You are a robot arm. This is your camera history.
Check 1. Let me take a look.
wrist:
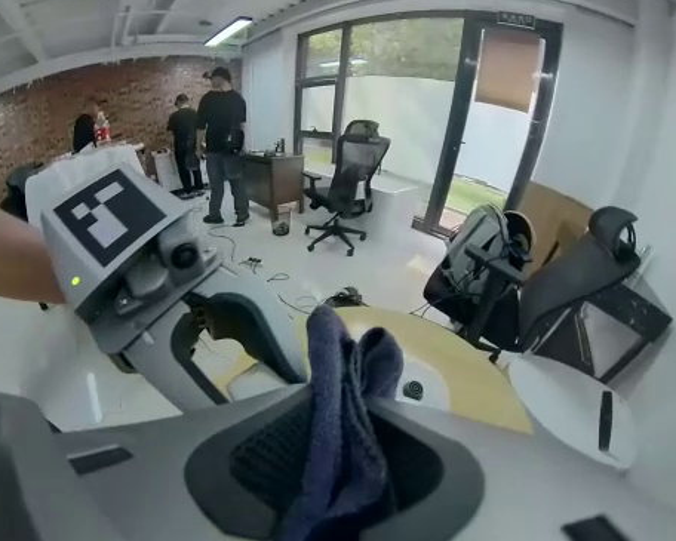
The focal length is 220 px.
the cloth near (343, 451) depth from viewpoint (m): 0.08
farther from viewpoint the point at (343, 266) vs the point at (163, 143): point at (163, 143)
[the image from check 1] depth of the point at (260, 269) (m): 1.78
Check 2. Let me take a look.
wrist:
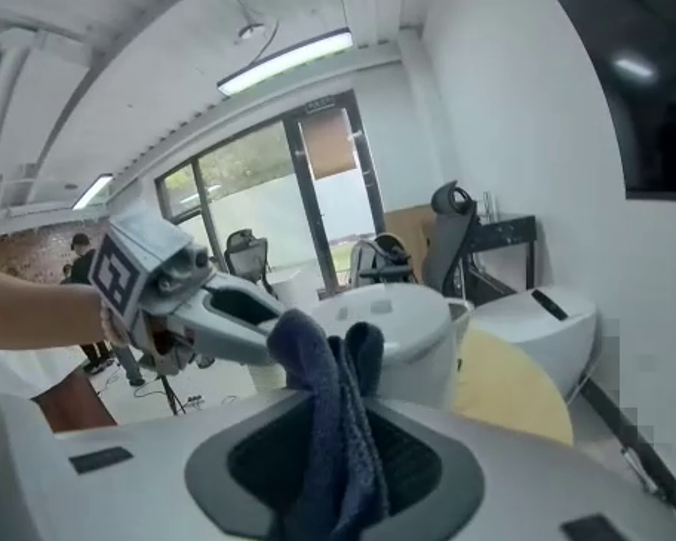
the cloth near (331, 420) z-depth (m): 0.08
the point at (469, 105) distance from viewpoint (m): 1.29
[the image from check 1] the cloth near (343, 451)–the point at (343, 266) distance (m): 1.82
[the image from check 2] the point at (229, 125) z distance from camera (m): 2.36
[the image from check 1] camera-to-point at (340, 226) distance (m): 2.18
